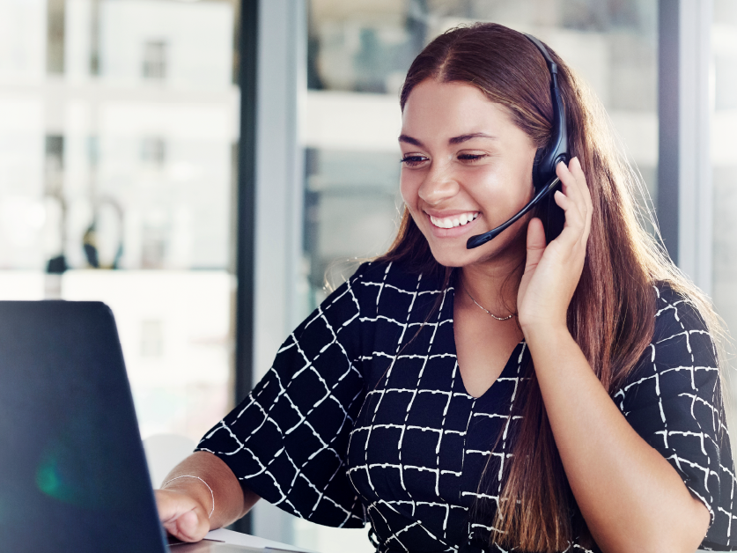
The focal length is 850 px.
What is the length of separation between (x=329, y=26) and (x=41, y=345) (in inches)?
81.6

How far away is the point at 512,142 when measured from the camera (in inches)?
45.7

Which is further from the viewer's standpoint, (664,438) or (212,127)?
(212,127)

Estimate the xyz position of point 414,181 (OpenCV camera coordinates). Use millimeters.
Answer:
(66, -136, 1227)

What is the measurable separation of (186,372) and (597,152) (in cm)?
182

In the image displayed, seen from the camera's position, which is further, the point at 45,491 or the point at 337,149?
the point at 337,149

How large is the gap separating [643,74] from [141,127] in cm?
161

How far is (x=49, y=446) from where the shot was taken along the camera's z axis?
65 cm

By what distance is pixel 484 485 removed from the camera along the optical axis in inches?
42.5

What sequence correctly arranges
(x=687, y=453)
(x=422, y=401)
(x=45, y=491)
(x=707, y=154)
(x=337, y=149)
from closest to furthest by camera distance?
(x=45, y=491)
(x=687, y=453)
(x=422, y=401)
(x=707, y=154)
(x=337, y=149)

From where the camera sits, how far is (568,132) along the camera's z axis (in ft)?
3.96

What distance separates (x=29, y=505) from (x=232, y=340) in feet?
6.66

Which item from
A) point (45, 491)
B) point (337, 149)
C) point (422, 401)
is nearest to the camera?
point (45, 491)

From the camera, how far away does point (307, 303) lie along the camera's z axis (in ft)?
8.41

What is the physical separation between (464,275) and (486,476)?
0.35m

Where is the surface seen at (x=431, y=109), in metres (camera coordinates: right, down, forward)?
(0.09, -0.23, 1.18)

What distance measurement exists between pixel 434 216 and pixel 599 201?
0.75ft

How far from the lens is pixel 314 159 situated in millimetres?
2559

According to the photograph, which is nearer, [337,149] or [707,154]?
[707,154]

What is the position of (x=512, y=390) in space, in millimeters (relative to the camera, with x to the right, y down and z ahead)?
(191, 152, 1140)

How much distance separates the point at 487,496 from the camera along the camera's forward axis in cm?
108

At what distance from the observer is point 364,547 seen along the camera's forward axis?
2178 mm

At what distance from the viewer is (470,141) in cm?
115
